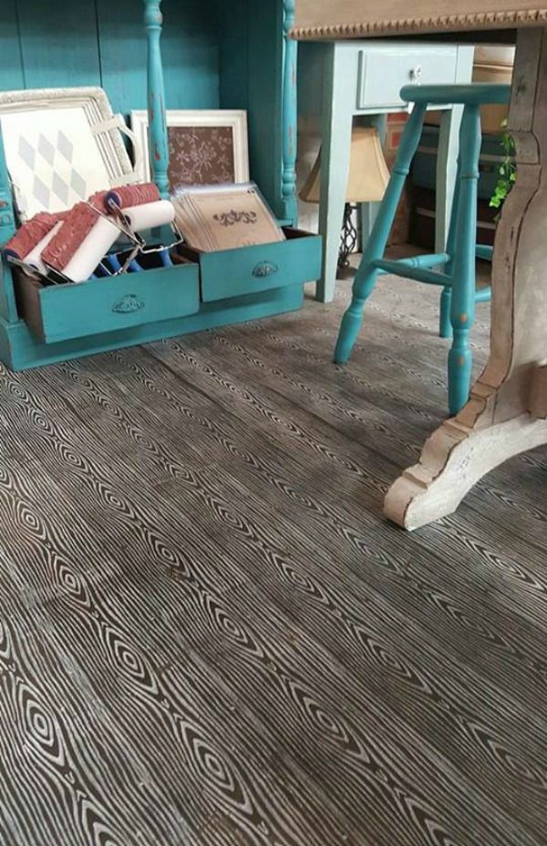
Any idea how far the wooden console table at (371, 103) is from the red paint roller at (80, 242), in cm?
91
For this image, determine the depth of the table lamp. I need it in cm.
323
Depth to the wooden console table at (371, 103), please. I need it in cm.
300
how far away is the stool leg at (465, 263) from the camera in this shot
I need it in cm.
234
Which one is less deep in the scene, the spot at pixel (87, 536) or the red paint roller at (80, 242)?
spot at pixel (87, 536)
Is the spot at pixel (213, 602) in excess of 100 centimetres from the lens? Answer yes or no.
yes
What distance separates the spot at pixel (214, 620) from the camera, in cm?
189
